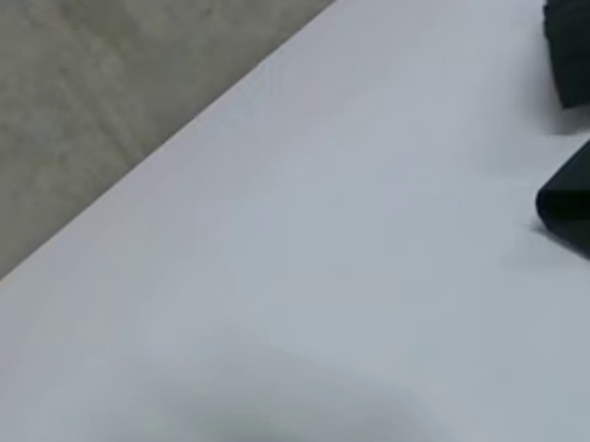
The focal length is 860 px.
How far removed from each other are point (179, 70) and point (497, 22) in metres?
0.252

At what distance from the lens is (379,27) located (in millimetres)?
585

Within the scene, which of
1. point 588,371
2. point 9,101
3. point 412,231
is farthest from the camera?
point 9,101

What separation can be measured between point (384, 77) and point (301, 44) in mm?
160

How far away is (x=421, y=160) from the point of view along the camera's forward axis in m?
0.394

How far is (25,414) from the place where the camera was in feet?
1.270

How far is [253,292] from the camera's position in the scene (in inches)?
14.61

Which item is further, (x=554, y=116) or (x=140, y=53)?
(x=140, y=53)

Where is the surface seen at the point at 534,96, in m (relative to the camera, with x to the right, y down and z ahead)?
(0.108, -0.056, 0.387)

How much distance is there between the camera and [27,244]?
0.582 metres

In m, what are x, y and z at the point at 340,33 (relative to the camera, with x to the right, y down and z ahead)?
(0.033, -0.136, 0.615)

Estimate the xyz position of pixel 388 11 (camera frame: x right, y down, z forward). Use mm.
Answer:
(66, -148, 600)

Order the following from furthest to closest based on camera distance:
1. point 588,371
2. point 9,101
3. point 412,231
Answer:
point 9,101
point 412,231
point 588,371

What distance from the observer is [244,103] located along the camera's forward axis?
598 millimetres

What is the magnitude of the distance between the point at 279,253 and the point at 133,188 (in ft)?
0.688

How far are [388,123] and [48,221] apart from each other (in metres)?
0.267

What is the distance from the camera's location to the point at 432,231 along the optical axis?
0.341 meters

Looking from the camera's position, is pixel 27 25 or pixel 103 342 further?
pixel 27 25

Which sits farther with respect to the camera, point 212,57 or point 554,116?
point 212,57

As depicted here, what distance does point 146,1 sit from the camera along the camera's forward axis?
613 millimetres

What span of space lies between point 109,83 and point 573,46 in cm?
35.6

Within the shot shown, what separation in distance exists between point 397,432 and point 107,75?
41.4 centimetres

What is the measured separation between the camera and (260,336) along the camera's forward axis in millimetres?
339
